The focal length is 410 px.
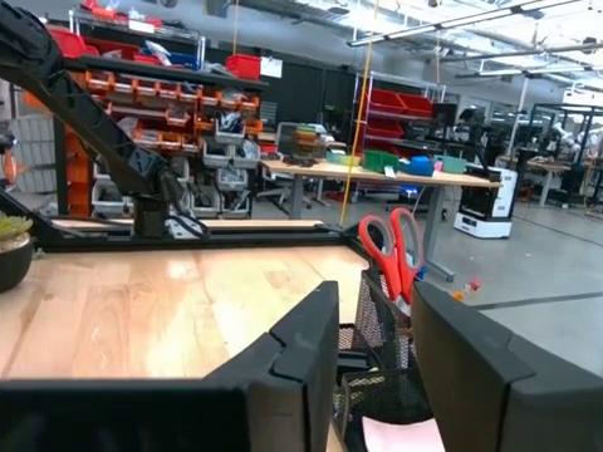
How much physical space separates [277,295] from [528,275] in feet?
11.144

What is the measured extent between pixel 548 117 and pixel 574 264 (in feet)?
8.896

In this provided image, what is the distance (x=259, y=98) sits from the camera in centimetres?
234.9

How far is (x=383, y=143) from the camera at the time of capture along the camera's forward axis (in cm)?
469.6

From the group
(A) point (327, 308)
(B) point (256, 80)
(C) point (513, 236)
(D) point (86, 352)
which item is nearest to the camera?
(A) point (327, 308)

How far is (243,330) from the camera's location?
1.558 ft

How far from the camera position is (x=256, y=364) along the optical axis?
0.063 metres

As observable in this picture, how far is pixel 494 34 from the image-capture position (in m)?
5.169

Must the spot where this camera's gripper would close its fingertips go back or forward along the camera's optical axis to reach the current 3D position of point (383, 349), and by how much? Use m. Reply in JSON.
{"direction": "forward", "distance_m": 0.280}

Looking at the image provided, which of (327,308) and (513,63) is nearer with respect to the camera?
(327,308)

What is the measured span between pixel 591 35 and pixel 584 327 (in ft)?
14.581

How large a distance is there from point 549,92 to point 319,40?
3.341 m

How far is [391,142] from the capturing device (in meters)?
4.653

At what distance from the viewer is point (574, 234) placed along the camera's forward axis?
4850mm

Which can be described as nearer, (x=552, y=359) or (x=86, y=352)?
(x=552, y=359)

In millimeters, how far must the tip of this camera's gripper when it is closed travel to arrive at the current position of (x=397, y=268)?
303

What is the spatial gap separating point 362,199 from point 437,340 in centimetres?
494.4

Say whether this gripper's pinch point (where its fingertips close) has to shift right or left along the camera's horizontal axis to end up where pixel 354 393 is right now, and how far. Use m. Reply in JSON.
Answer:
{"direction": "right", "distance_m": 0.026}

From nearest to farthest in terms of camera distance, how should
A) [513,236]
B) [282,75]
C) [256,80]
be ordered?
[256,80]
[513,236]
[282,75]

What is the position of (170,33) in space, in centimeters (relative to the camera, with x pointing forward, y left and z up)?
(379.1, 119.1, 176.5)

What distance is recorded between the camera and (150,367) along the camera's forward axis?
399 millimetres

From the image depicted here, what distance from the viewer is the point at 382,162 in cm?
267.6

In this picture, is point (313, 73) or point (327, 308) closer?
point (327, 308)

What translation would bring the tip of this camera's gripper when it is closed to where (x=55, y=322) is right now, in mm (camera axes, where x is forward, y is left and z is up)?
(351, 285, -86)

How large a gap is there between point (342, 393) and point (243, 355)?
1.001 ft

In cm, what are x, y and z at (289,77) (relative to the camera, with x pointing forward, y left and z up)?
(492.6, 13.4, 180.5)

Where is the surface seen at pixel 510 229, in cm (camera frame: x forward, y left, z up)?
(464.0, -250.9, -3.7)
